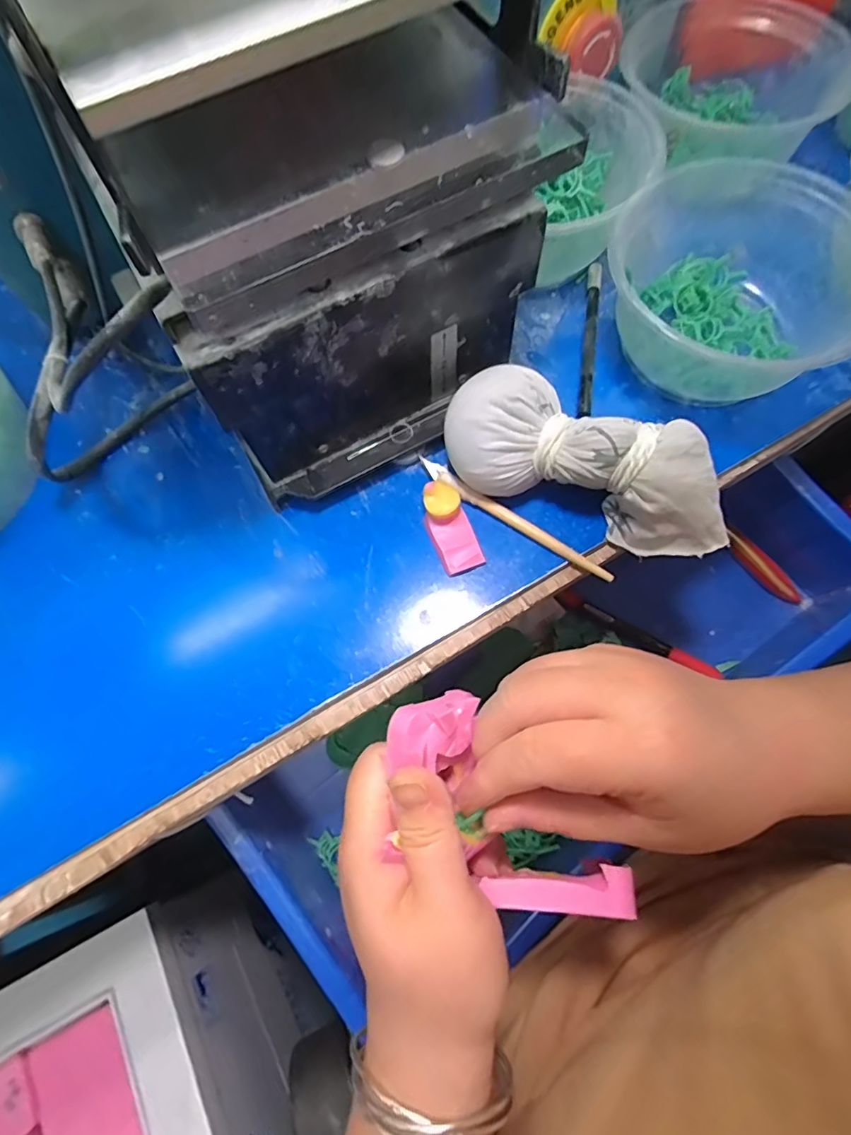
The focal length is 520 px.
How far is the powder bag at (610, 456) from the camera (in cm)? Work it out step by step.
Edges: (444, 419), (723, 512)
Actual size across the line of sight ≈ 14.7 cm
Size in the image = √((723 - 444)² + (512 - 419)²) = 294 px
Depth = focal length × actual size / size in the image = 520 × 14.7 / 294 = 26.0 cm
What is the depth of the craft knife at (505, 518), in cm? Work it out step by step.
Edges: (420, 461), (608, 582)
Actual size across the line of sight ≈ 11.8 cm
Size in the image = √((608 - 420)² + (582 - 461)²) = 224 px
Depth = focal length × actual size / size in the image = 520 × 11.8 / 224 = 27.4 cm
